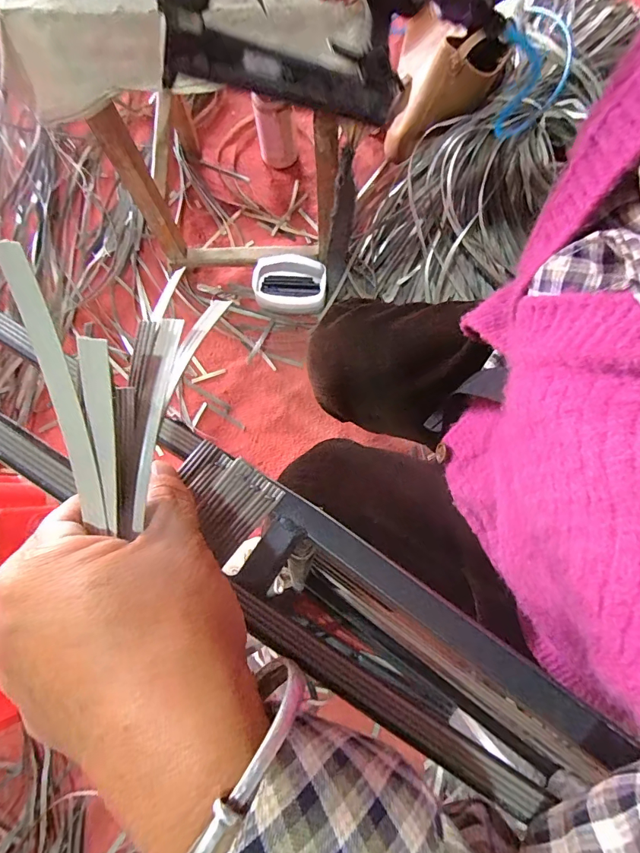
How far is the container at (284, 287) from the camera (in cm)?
85.8
